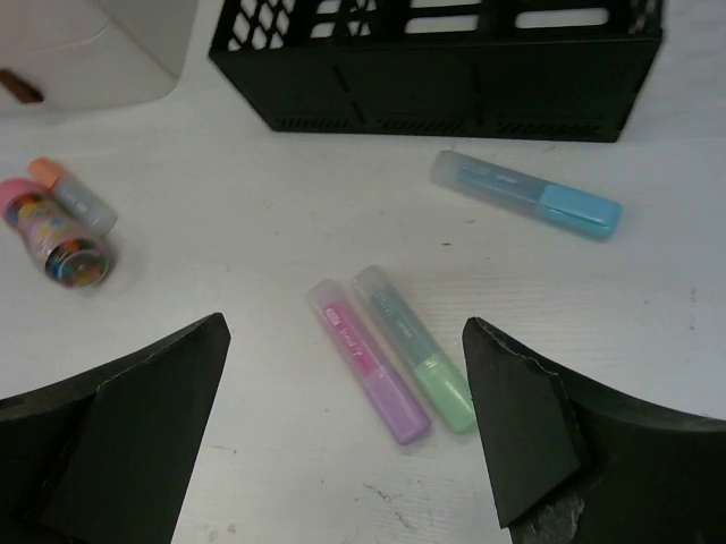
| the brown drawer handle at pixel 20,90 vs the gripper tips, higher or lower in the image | higher |
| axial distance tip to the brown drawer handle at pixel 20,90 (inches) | 11.9 |
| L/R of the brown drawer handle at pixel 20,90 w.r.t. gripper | left |
